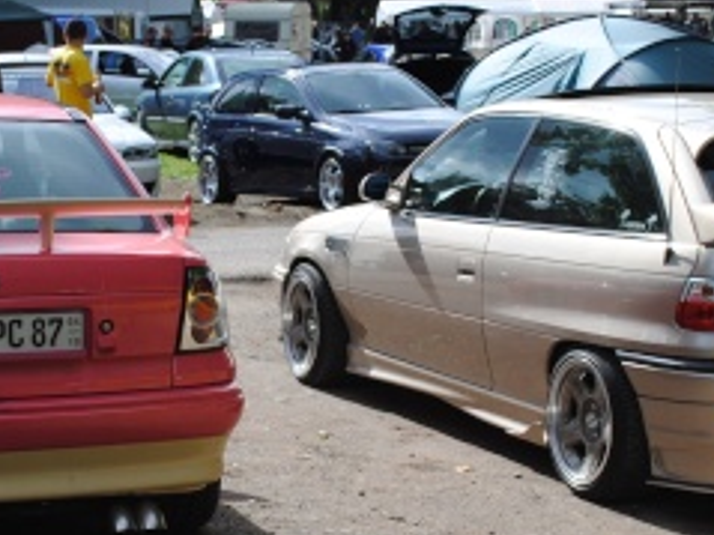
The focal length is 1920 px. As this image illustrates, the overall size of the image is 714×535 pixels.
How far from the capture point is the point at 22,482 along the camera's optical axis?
18.6ft

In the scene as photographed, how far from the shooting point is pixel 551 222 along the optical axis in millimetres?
8015

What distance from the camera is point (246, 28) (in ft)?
195

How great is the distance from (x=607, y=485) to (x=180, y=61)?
20877mm

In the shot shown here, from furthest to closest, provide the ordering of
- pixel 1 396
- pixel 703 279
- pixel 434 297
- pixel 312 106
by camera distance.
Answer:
pixel 312 106 → pixel 434 297 → pixel 703 279 → pixel 1 396

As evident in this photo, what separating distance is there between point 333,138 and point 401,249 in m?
10.1

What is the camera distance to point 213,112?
2162 cm

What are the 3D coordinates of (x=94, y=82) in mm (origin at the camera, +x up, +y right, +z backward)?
(1811, -2570, -18654)

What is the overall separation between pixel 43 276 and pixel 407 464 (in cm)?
284

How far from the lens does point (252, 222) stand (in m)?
19.5

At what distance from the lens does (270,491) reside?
7.69 meters

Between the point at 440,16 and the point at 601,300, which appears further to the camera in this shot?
the point at 440,16

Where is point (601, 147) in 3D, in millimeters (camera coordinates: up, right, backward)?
(493, 1009, -7960)

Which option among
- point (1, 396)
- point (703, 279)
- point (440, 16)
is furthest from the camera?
point (440, 16)

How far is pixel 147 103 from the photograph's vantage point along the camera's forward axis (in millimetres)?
28061

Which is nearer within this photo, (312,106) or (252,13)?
(312,106)

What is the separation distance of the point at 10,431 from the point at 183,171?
66.2 feet

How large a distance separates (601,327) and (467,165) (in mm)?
1645

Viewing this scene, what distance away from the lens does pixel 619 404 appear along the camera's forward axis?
24.0 feet

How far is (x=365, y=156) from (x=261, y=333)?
6916mm

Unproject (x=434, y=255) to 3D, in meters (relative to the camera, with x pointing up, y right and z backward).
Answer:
(0.05, 0.35, -8.69)

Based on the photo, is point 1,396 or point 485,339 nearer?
point 1,396

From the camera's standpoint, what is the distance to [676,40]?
808 inches
